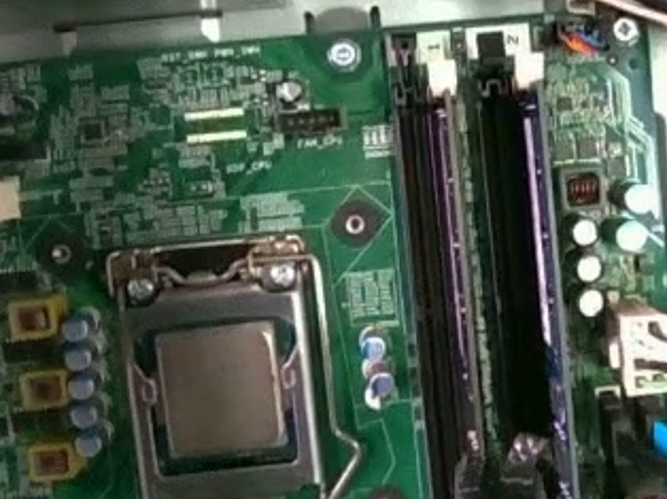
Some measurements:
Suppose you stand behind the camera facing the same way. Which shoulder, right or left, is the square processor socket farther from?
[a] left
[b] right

[b]

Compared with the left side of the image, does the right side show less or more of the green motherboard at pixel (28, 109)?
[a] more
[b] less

[b]

